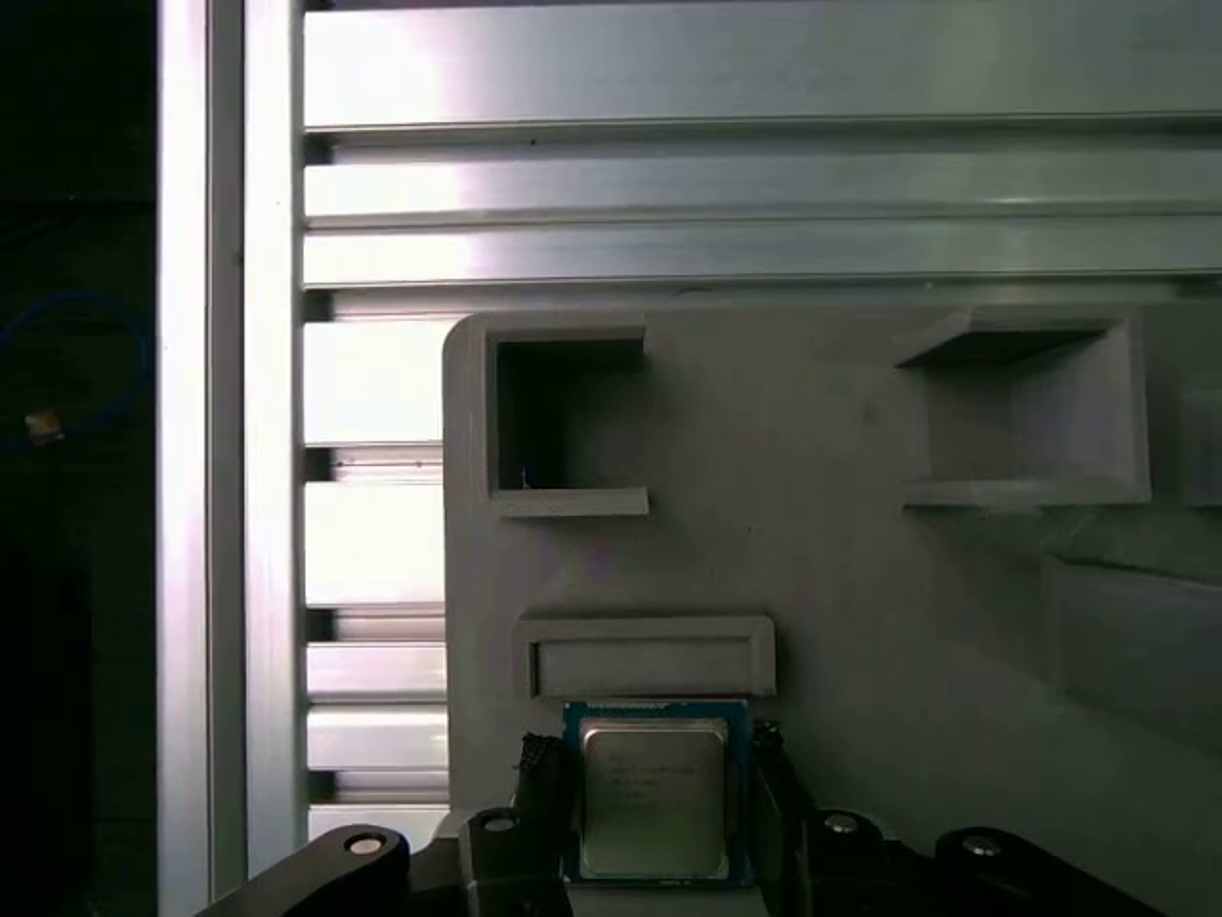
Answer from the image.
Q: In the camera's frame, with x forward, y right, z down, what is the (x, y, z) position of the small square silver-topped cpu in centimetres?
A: (14.6, 0.8, 5.9)
